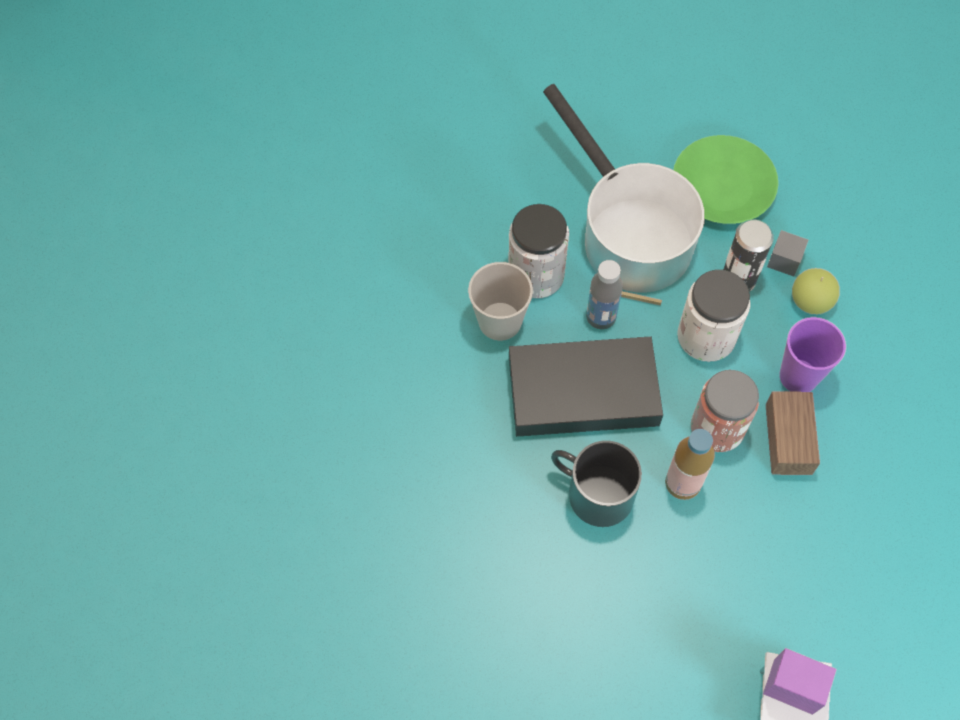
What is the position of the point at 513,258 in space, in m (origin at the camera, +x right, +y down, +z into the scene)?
(0.048, -0.146, 1.778)

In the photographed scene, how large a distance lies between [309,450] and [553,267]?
0.44 meters

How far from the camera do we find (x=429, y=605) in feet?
5.42

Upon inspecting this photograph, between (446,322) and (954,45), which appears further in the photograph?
(954,45)

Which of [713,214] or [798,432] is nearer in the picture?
[798,432]

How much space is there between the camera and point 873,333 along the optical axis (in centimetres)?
182.1

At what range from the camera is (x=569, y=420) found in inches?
67.72

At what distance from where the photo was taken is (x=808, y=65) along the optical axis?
203.1 centimetres

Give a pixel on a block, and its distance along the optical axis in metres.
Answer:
(799, 681), 1.476 metres

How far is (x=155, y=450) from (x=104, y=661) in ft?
0.98

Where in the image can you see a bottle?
(604, 296)

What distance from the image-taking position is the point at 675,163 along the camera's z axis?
192.2cm

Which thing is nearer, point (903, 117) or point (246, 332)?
point (246, 332)

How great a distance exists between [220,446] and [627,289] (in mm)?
641

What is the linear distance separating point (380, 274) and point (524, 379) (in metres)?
0.29

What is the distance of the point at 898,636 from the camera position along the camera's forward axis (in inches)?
64.17

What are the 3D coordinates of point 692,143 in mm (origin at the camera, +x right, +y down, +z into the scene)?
(334, -340, 1938)

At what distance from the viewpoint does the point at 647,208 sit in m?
1.91

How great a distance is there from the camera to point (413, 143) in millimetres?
1972
